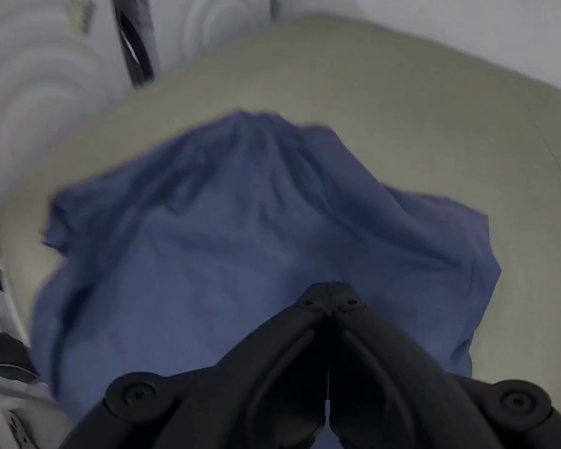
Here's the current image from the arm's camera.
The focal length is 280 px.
Any idea how far the point at <508, 359> is from the blue shirt at <250, 240> in m? Number only.
0.267

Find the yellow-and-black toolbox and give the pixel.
Not in the image.

